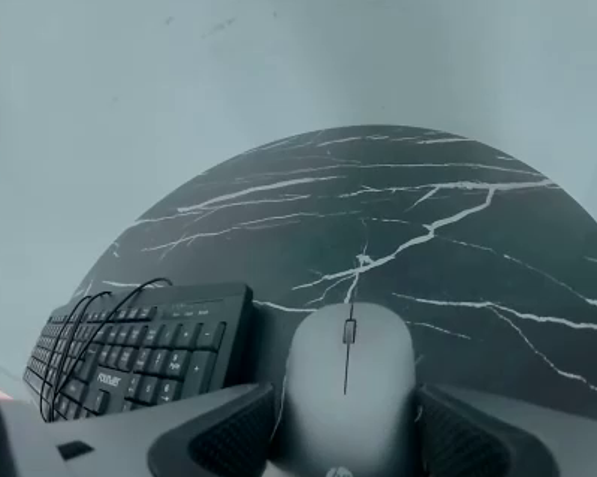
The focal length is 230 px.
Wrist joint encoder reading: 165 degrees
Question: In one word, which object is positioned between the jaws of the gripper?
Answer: Mouse

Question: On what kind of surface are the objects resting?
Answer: A dark, marble-patterned round tabletop

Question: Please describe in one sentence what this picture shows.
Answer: A gripper is positioned around a light grey computer mouse on a dark, white-veined round surface, with a black keyboard and its cable lying to the left.

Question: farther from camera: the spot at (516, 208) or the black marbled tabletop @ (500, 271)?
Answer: spot at (516, 208)

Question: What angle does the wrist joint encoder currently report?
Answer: The wrist joint encoder reports an angle of 165 degrees.

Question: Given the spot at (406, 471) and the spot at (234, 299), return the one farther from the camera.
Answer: spot at (234, 299)

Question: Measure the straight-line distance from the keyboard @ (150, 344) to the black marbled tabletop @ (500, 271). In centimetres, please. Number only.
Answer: 25.3

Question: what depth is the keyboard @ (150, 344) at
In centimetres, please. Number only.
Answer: 14.3

